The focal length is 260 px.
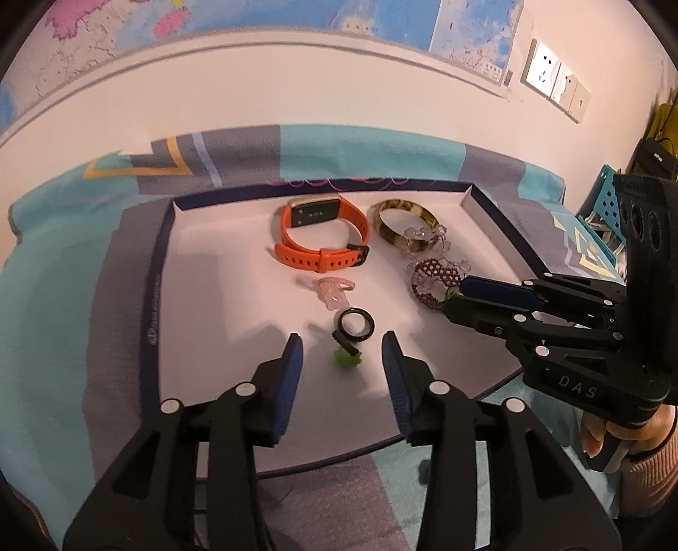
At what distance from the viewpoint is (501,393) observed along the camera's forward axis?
0.447ft

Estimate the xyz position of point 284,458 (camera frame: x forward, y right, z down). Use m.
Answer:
(0.101, -0.028, 0.090)

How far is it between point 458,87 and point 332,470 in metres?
0.399

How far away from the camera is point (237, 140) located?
0.225m

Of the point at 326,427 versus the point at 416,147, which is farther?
the point at 416,147

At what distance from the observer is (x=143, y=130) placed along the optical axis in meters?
0.187

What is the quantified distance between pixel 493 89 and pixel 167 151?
1.378ft

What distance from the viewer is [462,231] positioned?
0.238 m

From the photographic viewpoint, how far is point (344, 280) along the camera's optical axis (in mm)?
171

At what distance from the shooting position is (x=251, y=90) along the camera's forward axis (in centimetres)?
20.4

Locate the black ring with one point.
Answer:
(358,324)

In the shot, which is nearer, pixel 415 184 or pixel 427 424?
pixel 427 424

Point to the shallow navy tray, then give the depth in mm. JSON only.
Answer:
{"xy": [163, 271], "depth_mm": 136}

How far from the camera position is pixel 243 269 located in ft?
0.546

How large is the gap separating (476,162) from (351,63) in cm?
23.1

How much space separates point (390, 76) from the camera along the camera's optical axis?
228 millimetres

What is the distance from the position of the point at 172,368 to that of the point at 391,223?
0.648 ft

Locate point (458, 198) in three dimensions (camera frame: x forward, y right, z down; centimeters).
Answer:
(26.2, 13.0, -8.4)

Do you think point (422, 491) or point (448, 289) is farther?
point (448, 289)
